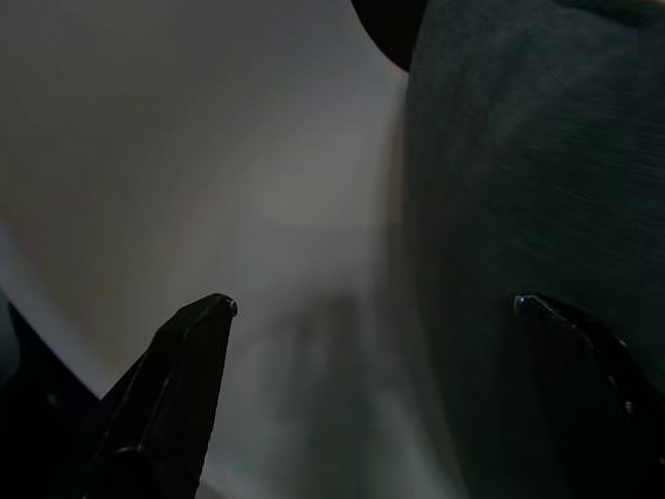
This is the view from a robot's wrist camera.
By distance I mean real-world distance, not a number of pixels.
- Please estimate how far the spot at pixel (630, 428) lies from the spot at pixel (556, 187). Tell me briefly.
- About 6.0 cm.
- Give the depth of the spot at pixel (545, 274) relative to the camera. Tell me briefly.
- 11.8 cm, roughly.
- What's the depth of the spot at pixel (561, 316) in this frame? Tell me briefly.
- Its depth is about 9.2 cm.
